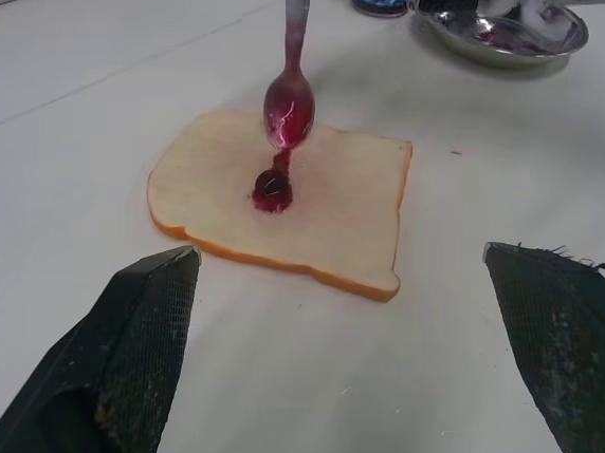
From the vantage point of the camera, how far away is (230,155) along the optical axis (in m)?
0.244

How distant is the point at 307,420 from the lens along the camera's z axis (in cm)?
16.3

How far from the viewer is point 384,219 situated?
0.222 meters

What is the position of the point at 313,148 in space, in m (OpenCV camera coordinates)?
(0.007, -0.047, 0.251)

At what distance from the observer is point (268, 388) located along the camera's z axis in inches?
6.68

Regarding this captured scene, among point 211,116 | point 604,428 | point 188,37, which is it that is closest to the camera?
point 604,428

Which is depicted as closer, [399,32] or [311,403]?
[311,403]

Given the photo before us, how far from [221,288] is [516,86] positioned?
287 millimetres

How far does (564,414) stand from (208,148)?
0.219 m

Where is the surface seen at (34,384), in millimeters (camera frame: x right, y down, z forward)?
(-37, 22, 58)

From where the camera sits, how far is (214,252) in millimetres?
207

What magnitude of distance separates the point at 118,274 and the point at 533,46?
0.418 m

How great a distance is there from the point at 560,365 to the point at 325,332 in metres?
0.123

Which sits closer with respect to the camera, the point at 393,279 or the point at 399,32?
the point at 393,279

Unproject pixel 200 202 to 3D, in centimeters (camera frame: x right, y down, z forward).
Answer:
(-5.4, -1.3, 22.2)

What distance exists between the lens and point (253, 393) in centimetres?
16.7

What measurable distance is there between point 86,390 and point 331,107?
261 mm

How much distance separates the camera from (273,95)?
0.231m

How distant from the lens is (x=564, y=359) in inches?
2.80

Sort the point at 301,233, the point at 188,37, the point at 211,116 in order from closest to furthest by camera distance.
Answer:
the point at 301,233
the point at 211,116
the point at 188,37

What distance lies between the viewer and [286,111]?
0.229 metres

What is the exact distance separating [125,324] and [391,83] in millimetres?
298

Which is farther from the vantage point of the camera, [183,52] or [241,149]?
[183,52]
